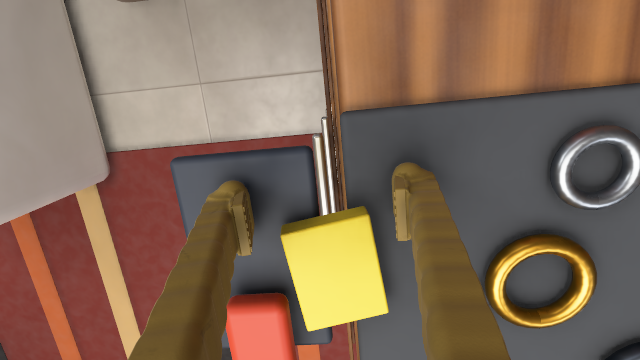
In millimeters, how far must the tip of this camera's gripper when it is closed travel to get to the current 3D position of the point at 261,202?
42

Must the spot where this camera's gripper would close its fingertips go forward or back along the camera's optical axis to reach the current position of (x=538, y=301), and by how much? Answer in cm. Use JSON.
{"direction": "forward", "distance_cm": 2.1}

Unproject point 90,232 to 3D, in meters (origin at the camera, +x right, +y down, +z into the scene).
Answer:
(-0.884, 0.202, 1.327)

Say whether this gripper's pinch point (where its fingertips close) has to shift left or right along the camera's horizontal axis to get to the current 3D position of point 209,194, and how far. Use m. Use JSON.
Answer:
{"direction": "left", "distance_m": 0.073}

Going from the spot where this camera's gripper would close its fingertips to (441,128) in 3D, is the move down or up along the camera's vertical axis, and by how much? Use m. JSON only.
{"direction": "up", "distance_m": 0.048}

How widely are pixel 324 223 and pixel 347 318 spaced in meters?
0.07

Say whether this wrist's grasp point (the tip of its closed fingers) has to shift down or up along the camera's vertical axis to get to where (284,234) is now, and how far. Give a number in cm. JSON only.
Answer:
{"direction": "down", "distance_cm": 2.0}

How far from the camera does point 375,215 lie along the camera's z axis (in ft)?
0.80

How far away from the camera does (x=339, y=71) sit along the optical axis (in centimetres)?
22.7

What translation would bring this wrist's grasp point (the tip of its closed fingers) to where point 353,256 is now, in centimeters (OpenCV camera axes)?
(2.1, 3.6, -0.3)

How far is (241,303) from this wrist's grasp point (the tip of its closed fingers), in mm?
91

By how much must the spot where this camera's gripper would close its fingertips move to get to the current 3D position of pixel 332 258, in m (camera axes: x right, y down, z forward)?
(0.007, 0.037, -0.004)

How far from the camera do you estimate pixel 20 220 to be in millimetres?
1330

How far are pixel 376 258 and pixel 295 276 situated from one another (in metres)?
0.06

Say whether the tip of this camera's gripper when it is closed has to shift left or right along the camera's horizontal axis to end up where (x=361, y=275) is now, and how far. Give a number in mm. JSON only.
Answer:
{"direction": "right", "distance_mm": 27}

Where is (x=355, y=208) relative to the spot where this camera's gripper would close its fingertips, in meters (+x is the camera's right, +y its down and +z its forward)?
(0.023, 0.005, 0.003)

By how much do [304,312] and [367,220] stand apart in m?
0.08

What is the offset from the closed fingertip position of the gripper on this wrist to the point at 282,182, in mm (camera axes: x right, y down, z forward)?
(-27, -13, 1)

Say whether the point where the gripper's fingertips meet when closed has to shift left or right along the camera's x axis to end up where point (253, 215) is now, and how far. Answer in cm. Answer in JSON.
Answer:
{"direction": "left", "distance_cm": 4.8}

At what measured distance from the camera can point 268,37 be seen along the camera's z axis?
111.2cm
